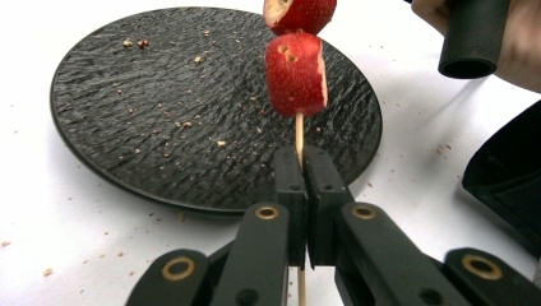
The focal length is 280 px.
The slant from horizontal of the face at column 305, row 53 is 35°.
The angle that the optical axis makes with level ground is 48°.
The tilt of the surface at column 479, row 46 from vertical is 50°.
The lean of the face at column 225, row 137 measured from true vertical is 86°.
